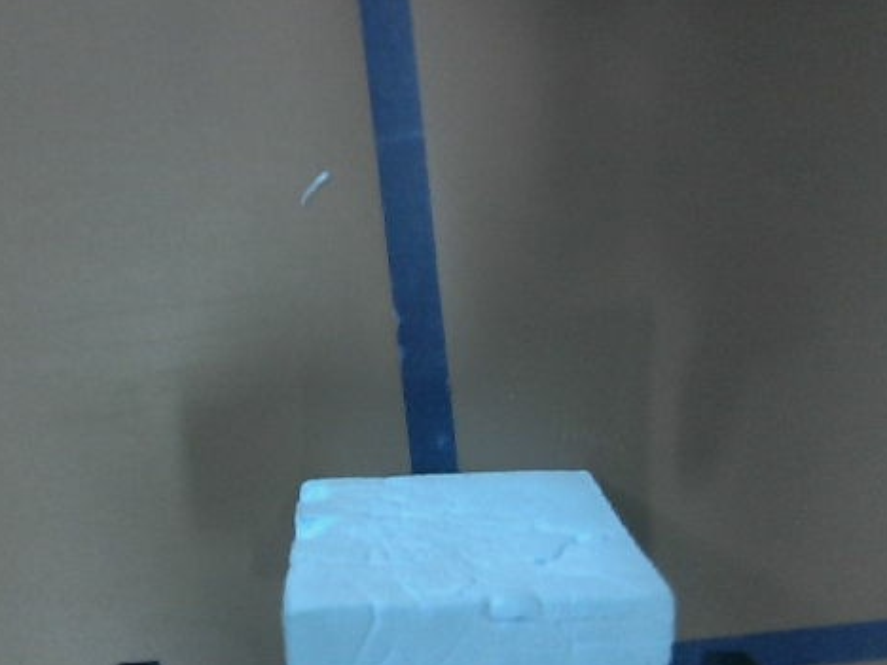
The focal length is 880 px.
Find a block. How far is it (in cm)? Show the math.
Position in the image: (480, 618)
Opposite edges: (287, 642), (669, 642)
Apparent span = 669 - 287 = 382 px
True span ≈ 5.8 cm
Distance = focal length × true span / apparent span = 880 × 5.8 / 382 = 13.4 cm
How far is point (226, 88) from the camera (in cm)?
17.3
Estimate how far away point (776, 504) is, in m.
0.19
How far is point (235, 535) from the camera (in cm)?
19.2
